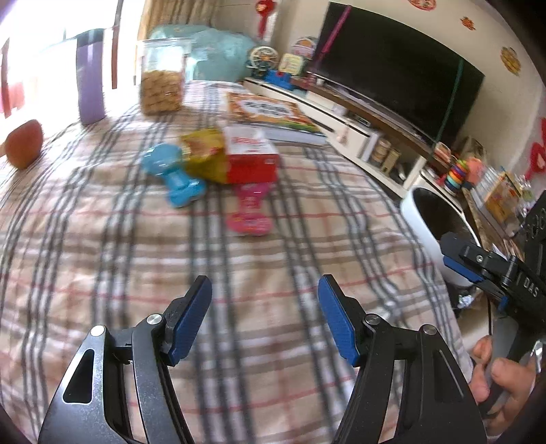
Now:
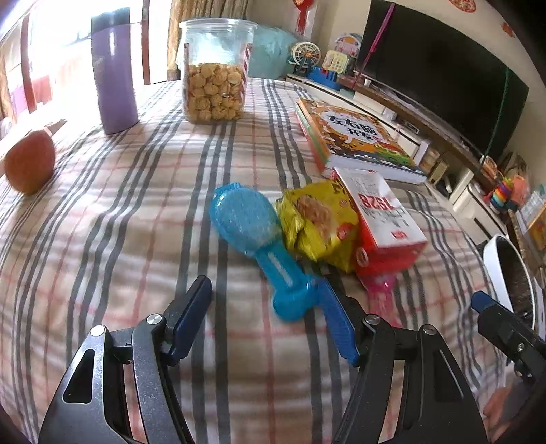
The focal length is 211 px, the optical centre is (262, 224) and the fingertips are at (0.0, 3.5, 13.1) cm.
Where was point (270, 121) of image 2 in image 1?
[202, 110]
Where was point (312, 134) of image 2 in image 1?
[226, 114]
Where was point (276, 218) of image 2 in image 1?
[181, 156]
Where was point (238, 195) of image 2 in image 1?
[160, 146]
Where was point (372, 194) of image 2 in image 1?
[246, 137]
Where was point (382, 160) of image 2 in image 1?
[280, 126]
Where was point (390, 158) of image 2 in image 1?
[289, 125]
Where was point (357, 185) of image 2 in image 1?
[236, 133]
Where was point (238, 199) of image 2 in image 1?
[159, 148]
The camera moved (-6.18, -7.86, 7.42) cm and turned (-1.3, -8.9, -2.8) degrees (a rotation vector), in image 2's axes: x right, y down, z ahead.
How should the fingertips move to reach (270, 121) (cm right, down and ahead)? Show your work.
Same point in image 1: (202, 110)
Lens distortion: too large to triangulate
Depth by eye ≈ 28.6 cm
Right of the camera ≈ 1.2 cm
Down from the camera ≈ -15.4 cm
From the fingertips = (right, down, depth) - fingertips = (1.2, -15.4, 28.6) - (0.0, 3.5, 13.1) = (1.2, -18.9, 15.5) cm
Would closing now pinch that exact spot? no
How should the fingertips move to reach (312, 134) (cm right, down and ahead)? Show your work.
Same point in image 1: (226, 114)
Lens distortion: too large to triangulate
Depth by eye ≈ 23.8 cm
Right of the camera ≈ 6.1 cm
Down from the camera ≈ -11.2 cm
From the fingertips = (right, down, depth) - fingertips = (6.1, -11.2, 23.8) - (0.0, 3.5, 13.1) = (6.1, -14.7, 10.7) cm
Would closing now pinch that exact spot? no
